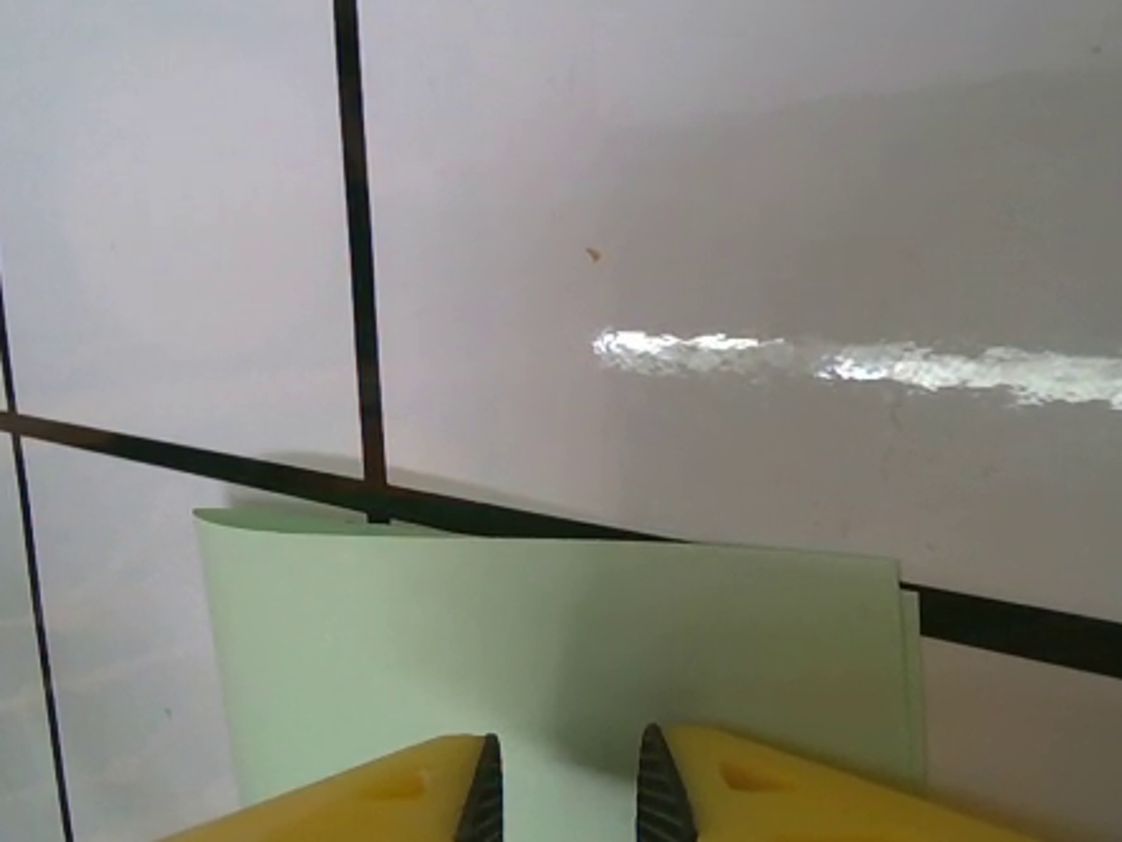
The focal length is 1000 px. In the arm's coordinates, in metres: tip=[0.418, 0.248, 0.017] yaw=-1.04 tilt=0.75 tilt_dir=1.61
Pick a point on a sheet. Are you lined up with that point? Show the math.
Sheet: pixel (557, 615)
Going straight down, the gripper lands at: (614, 758)
Gap right in the image ~ -0.007 m
Gap up in the image ~ 0.013 m
Image right, in the arm's axes = (cos(yaw), sin(yaw)) = (cos(-1.04), sin(-1.04)) = (0.506, -0.862)
Image up, in the arm's axes = (-sin(yaw), cos(yaw)) = (0.862, 0.506)
Move = gap right * image right + gap up * image up = -0.007 * (0.506, -0.862) + 0.013 * (0.862, 0.506) = (0.008, 0.013) m
Goal = tip + move = (0.418, 0.248) + (0.008, 0.013) = (0.426, 0.261) m
Distance to move = sqrt(0.008**2 + 0.013**2) = 0.015 m
Lined up (within 0.02 m)? 0.015 < 0.02, so yes
